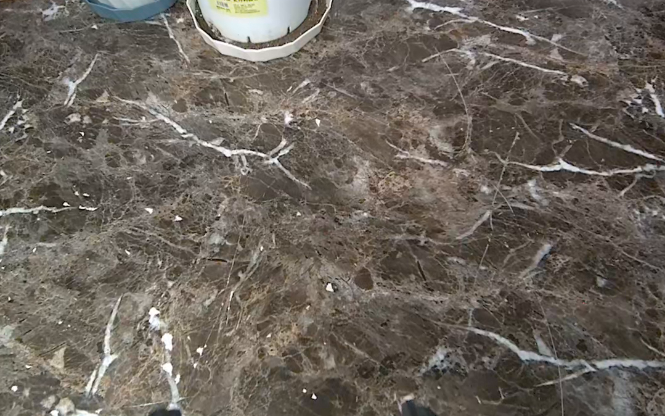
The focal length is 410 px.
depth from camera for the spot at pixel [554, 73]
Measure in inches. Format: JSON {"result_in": 18.2}
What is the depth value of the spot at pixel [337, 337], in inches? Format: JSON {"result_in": 13.4}
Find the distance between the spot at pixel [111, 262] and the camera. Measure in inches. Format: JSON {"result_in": 13.7}
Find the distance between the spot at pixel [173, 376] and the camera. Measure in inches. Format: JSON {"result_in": 12.5}
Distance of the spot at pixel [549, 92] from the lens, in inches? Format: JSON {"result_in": 17.8}
